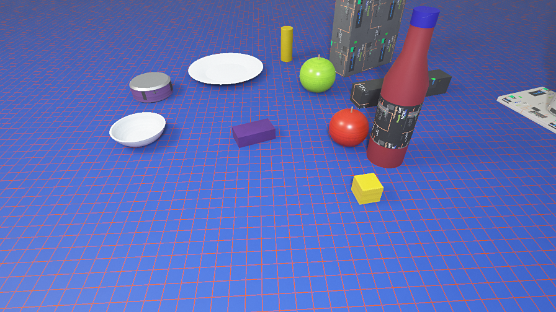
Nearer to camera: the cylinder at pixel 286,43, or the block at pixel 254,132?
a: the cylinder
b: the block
b
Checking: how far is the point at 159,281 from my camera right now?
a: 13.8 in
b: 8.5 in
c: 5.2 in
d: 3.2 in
a
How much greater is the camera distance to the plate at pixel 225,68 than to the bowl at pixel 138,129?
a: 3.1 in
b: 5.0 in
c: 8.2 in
c
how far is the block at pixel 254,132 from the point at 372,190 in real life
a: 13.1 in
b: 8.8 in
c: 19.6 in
b
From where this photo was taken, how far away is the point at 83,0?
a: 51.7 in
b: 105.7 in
a
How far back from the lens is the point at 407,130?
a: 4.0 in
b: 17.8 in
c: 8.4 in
b
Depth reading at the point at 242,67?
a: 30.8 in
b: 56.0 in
a
